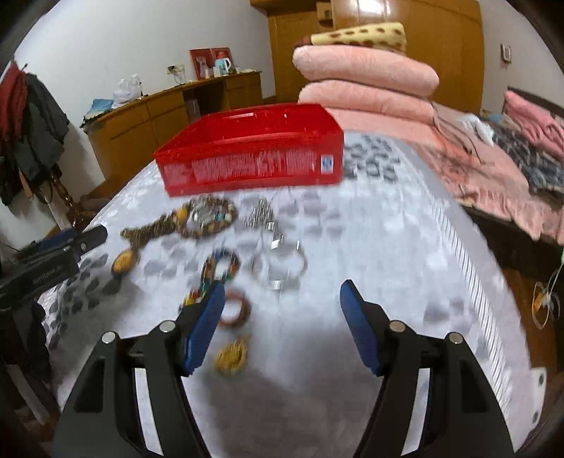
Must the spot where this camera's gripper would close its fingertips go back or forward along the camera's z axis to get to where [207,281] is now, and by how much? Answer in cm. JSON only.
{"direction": "forward", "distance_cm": 3.1}

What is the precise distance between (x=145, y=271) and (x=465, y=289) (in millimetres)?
297

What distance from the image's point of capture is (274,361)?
0.119m

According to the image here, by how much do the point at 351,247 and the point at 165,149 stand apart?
27.7cm

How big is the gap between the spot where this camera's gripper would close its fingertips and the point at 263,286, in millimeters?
38

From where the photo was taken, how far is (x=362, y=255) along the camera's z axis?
0.177 metres

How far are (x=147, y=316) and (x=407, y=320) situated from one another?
201mm

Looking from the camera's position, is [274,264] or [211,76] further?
[211,76]

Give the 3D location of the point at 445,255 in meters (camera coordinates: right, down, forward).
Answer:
(0.154, 0.024, 0.163)

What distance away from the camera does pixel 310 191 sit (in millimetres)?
256

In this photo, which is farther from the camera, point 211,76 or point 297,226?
point 211,76

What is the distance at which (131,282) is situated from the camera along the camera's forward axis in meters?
0.170

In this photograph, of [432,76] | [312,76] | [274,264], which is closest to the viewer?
[274,264]

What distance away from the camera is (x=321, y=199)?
243 millimetres

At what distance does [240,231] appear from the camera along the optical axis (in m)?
0.213

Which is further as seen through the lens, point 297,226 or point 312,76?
point 312,76

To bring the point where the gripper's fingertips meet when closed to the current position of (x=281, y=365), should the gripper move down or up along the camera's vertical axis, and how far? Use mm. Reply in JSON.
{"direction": "down", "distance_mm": 47}

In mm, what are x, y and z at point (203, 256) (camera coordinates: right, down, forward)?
(-73, 23, 191)

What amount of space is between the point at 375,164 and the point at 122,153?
1.598 m

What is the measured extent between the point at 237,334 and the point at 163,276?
0.092 m

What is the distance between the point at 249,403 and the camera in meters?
0.097

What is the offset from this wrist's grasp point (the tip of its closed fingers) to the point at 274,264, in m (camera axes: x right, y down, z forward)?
(-0.008, -0.008, 0.050)

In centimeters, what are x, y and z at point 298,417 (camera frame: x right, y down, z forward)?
(0.9, 10.6, 8.9)

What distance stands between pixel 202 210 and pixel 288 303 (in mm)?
134

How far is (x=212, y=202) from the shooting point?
0.246 metres

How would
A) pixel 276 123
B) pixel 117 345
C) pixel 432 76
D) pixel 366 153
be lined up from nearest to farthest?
1. pixel 117 345
2. pixel 366 153
3. pixel 276 123
4. pixel 432 76

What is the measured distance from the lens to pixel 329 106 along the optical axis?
0.834 metres
